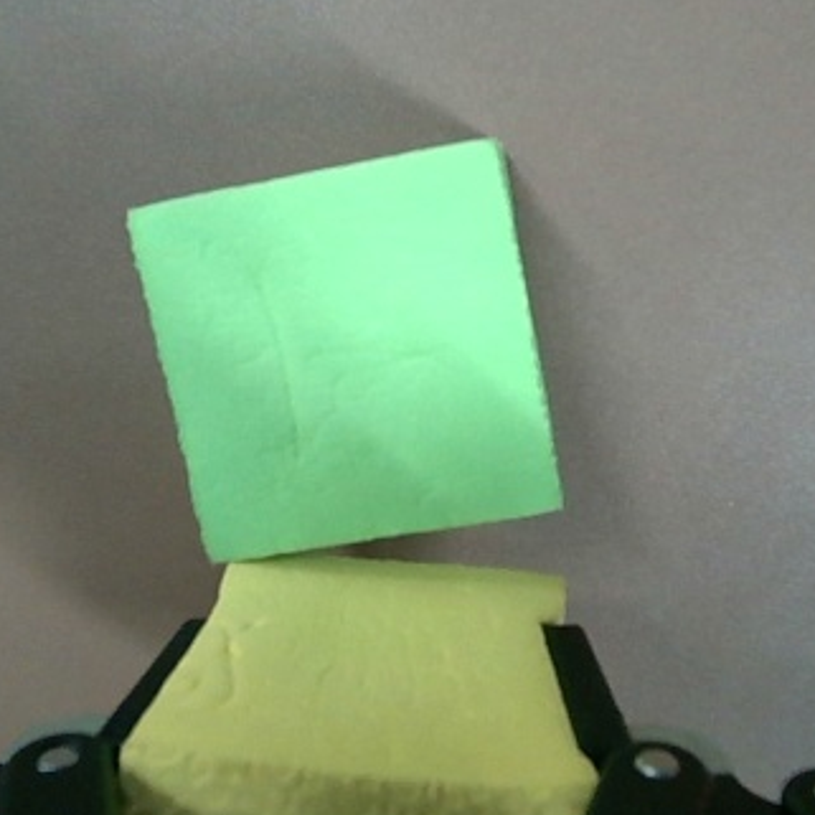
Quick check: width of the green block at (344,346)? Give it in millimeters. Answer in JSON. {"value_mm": 59}
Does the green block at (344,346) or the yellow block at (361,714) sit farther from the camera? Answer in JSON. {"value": "green block"}
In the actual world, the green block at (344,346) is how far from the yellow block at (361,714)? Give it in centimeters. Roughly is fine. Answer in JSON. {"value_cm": 6}
